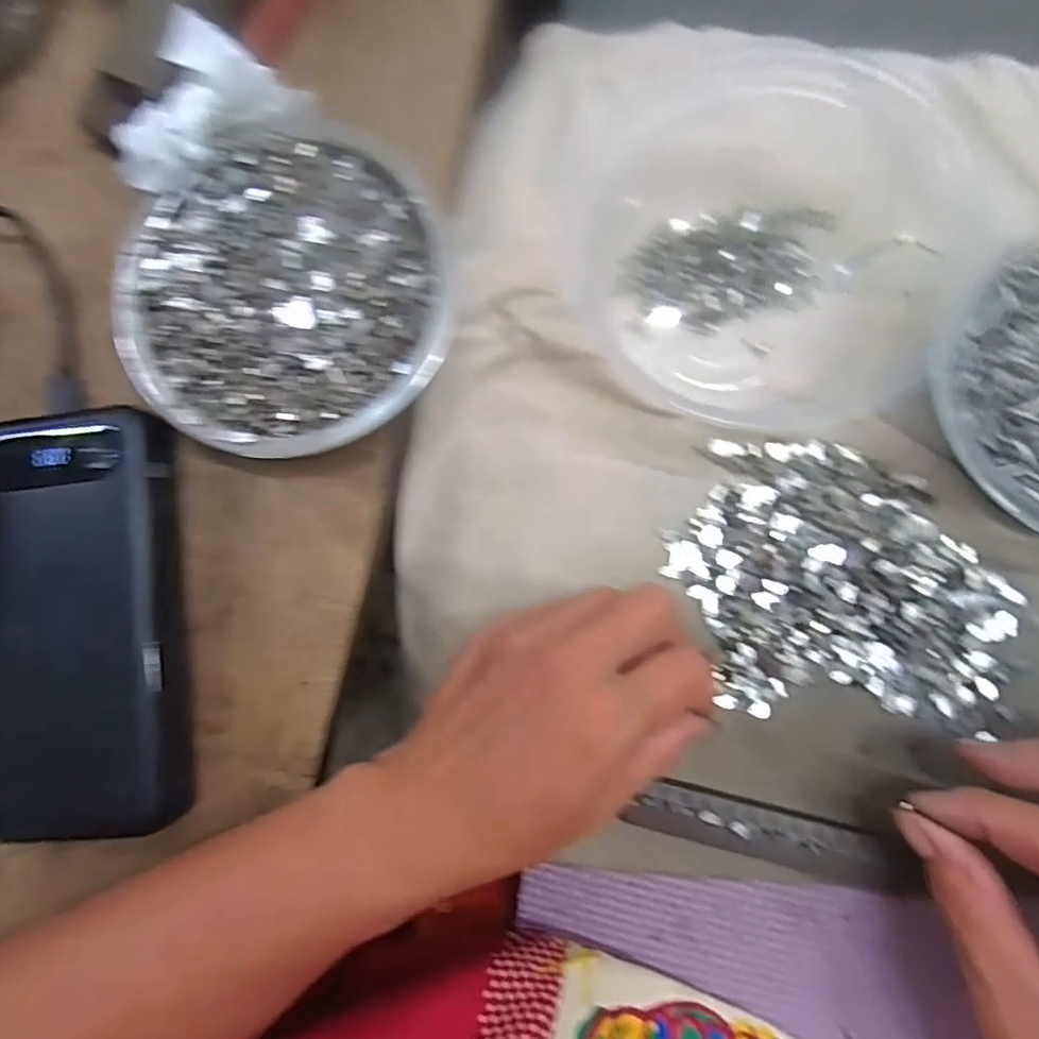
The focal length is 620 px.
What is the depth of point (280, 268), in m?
0.22
